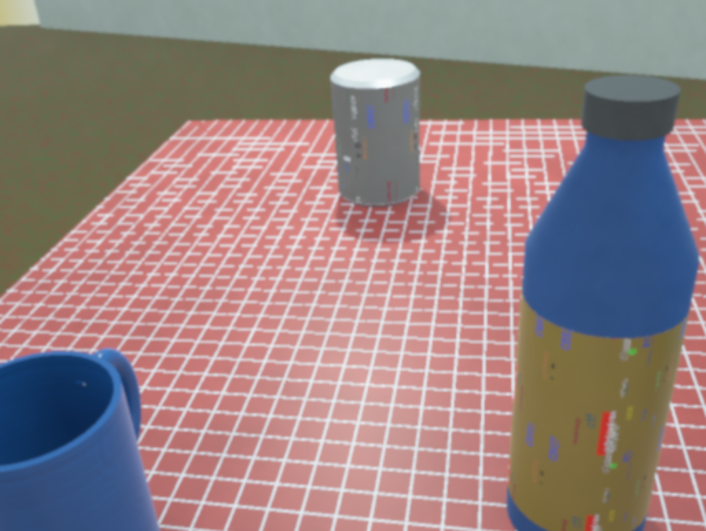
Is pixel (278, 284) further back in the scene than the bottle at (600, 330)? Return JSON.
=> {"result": true}
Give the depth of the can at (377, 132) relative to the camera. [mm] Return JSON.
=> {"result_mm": 619}
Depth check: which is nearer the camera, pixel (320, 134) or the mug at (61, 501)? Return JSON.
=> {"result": "mug at (61, 501)"}
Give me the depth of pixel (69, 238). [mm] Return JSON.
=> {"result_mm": 635}
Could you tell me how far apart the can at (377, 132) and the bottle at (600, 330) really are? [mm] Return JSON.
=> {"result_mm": 382}
